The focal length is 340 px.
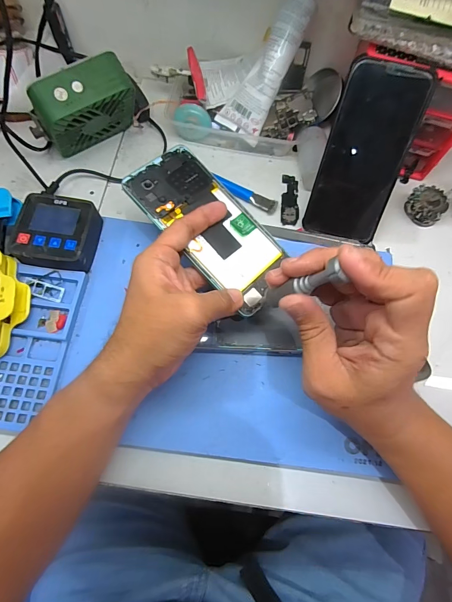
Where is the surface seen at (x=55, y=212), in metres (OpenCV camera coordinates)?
(-0.167, -0.087, 0.334)

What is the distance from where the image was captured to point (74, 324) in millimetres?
326

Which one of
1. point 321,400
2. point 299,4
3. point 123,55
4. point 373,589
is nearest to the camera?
point 321,400

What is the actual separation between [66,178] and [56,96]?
0.09 metres

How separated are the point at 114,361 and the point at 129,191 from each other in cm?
15.1

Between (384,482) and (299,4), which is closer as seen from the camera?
(384,482)

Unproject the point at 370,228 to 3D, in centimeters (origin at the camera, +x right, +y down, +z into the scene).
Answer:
(15.4, -7.8, 36.5)

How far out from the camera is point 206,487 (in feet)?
0.96

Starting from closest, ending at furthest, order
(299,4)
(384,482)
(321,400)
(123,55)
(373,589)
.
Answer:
(321,400) → (384,482) → (299,4) → (373,589) → (123,55)

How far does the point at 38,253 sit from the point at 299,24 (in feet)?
1.14

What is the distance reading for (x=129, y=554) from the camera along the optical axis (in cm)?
43.1

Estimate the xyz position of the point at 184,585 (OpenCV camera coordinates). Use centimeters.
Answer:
(-4.7, 32.9, 39.4)

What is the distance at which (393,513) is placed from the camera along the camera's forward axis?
0.29 meters

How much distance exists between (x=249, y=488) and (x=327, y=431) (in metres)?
0.08

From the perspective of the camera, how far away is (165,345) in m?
0.23

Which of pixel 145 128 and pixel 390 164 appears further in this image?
pixel 145 128

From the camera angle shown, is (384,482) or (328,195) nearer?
(384,482)

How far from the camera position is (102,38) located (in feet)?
1.41

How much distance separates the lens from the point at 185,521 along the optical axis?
1.662ft

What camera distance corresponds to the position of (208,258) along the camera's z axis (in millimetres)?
299

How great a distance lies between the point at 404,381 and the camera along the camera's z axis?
0.671 ft

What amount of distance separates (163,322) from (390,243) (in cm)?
28.3

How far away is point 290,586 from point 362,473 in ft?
0.78
